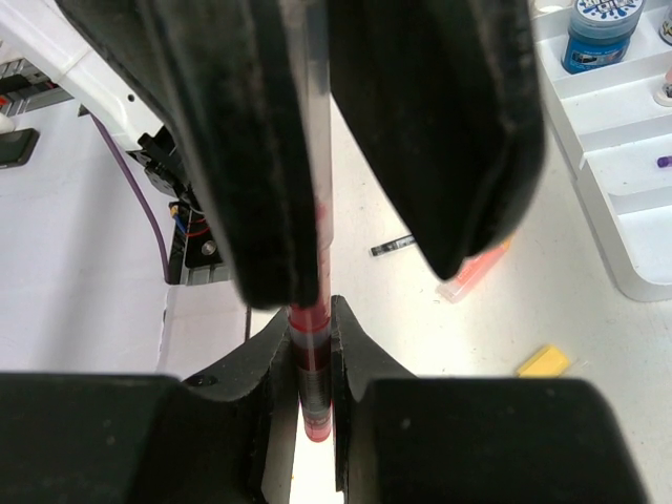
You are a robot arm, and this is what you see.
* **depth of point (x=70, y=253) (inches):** 23.3
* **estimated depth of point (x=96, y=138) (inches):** 27.5
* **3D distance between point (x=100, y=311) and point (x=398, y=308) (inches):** 15.2
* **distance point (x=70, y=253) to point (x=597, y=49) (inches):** 28.3
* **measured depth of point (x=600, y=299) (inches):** 14.6
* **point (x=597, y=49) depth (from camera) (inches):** 17.2
